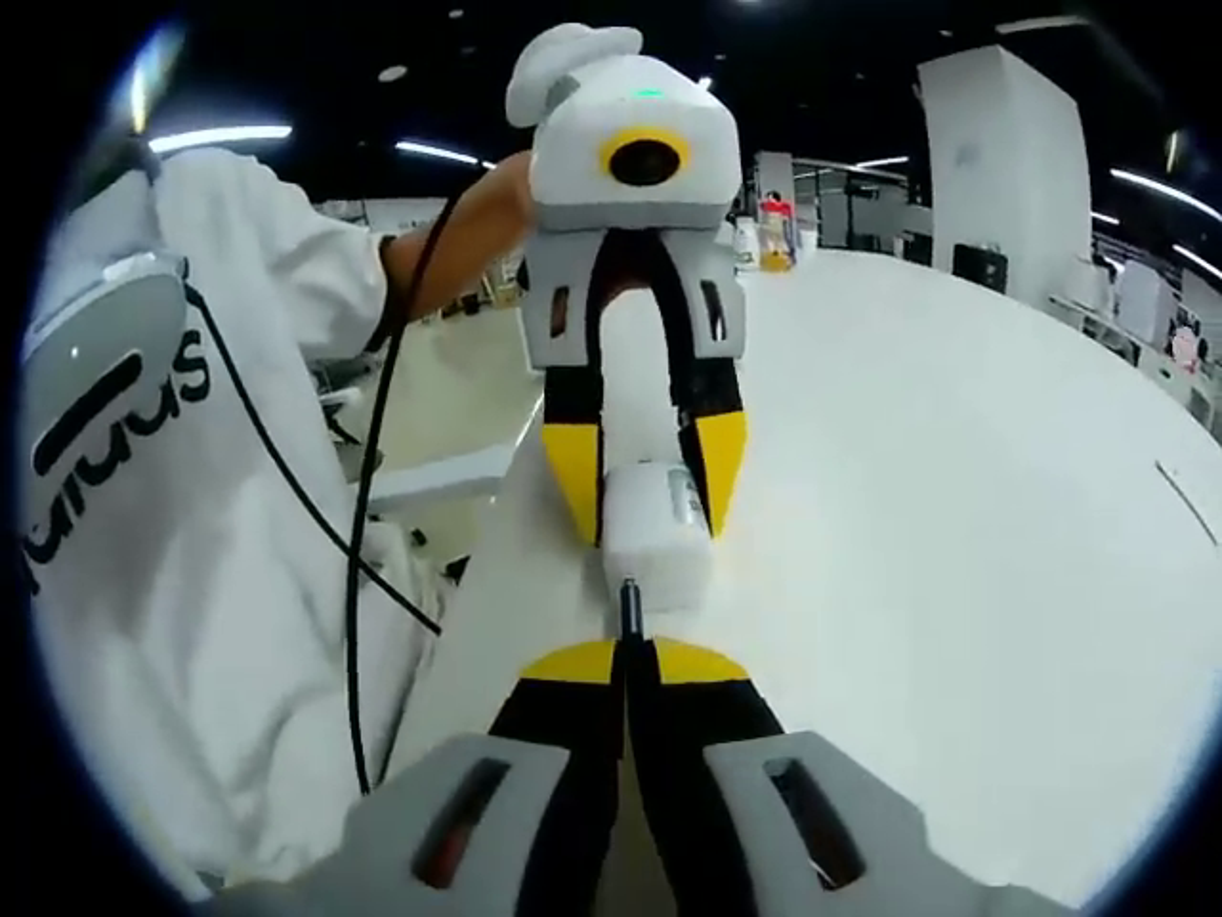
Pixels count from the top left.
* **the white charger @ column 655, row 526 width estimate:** 3.6 centimeters
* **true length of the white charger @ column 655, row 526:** 5.7 centimeters
